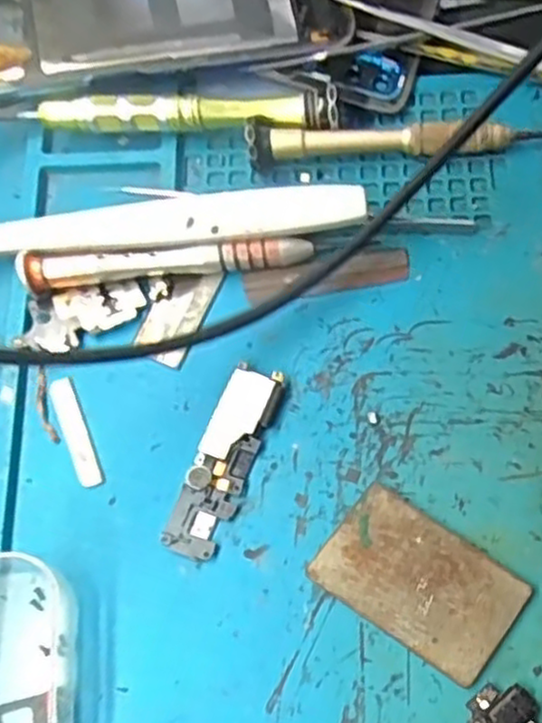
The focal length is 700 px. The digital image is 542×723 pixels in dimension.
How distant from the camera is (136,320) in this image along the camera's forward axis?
0.857ft

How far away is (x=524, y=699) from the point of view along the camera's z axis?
176 mm

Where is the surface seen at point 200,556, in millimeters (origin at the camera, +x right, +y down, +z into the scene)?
(-21, 61, 218)

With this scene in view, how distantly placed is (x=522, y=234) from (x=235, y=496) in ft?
0.447

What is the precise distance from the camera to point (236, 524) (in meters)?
0.222

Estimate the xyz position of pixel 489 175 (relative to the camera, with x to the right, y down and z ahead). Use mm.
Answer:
(81, -66, 267)

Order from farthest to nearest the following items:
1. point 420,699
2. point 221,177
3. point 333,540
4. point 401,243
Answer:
point 221,177, point 401,243, point 333,540, point 420,699

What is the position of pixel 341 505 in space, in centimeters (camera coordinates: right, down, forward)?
(2.2, 4.6, 21.8)

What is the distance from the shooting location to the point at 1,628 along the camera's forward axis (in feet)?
0.706

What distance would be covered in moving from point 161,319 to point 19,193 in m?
0.076

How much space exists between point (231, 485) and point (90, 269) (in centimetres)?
8.7

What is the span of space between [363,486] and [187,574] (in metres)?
0.060

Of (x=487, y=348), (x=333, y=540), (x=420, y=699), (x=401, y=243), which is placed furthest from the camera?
(x=401, y=243)

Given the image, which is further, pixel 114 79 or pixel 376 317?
pixel 114 79

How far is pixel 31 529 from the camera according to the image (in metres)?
0.233

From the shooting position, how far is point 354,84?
0.292m

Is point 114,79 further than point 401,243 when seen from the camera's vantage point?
Yes

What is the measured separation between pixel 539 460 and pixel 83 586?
14.7cm

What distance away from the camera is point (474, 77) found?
0.939 ft

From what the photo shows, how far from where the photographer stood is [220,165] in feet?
0.951

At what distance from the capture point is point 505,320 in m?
0.238

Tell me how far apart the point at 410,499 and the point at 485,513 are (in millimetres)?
24

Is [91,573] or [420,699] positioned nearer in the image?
[420,699]
